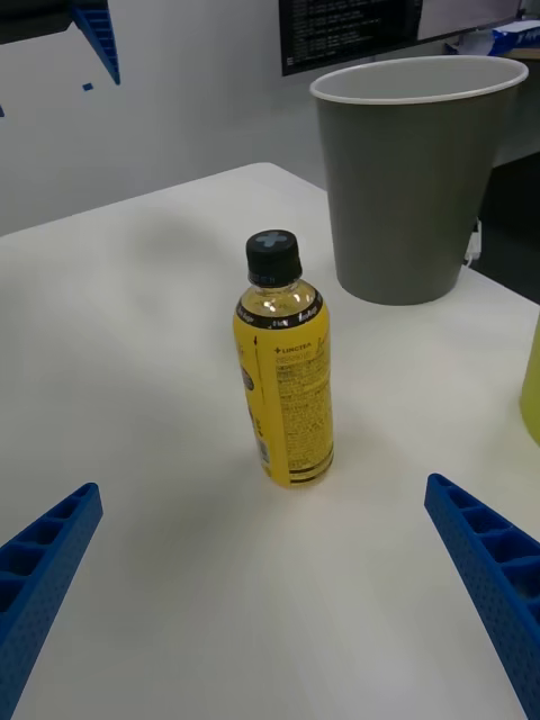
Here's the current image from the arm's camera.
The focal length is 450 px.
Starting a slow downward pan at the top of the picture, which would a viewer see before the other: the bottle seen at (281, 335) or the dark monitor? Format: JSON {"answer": "the dark monitor"}
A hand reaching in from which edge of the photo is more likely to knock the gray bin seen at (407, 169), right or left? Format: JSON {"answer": "right"}
